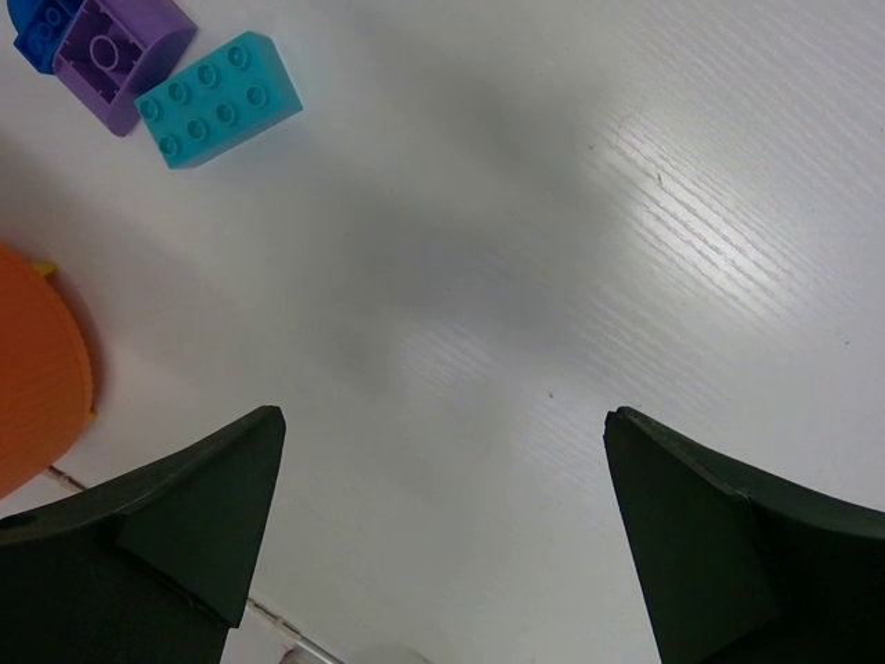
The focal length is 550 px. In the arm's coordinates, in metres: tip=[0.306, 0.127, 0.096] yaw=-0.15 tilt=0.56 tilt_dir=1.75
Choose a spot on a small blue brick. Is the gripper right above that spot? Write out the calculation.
Small blue brick: at (235, 93)
Where the gripper would land: (492, 309)
Error right in the picture ≈ -0.106 m
Error up in the picture ≈ 0.093 m
Picture right, in the arm's axes = (cos(yaw), sin(yaw)) = (cos(-0.15), sin(-0.15)) = (0.989, -0.149)
Picture up, in the arm's axes = (-sin(yaw), cos(yaw)) = (0.149, 0.989)
Move = error right × picture right + error up × picture up = -0.106 × (0.989, -0.149) + 0.093 × (0.149, 0.989) = (-0.091, 0.108) m
Goal = tip + move = (0.306, 0.127) + (-0.091, 0.108) = (0.215, 0.235) m
Distance to move = √((-0.091)² + 0.108²) = 0.141 m
Lined up (within 0.02 m)? 0.141 ≥ 0.02, so no
